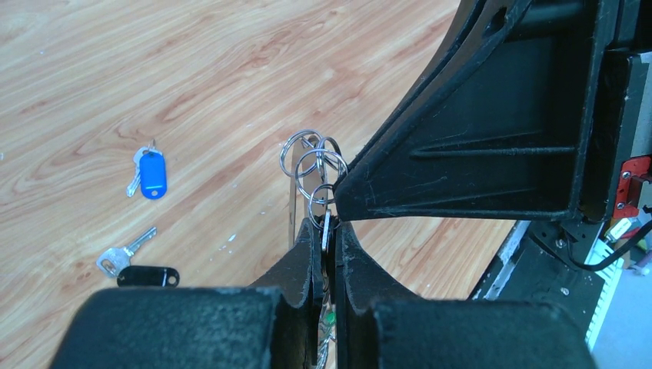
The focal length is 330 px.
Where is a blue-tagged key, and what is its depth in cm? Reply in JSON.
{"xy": [151, 173], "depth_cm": 31.7}
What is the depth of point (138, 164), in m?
0.322
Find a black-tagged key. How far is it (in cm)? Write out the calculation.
Location: (141, 270)
Edge pixels: (118, 276), (179, 276)
Apparent size = 179 - 118 = 61 px
True size: about 4.9 cm
Depth = focal length * true size / apparent size = 330 * 4.9 / 61 = 26.5 cm
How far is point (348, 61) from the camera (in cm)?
44.3
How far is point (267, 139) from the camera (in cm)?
36.7
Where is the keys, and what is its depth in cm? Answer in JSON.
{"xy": [326, 231], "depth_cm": 12.5}
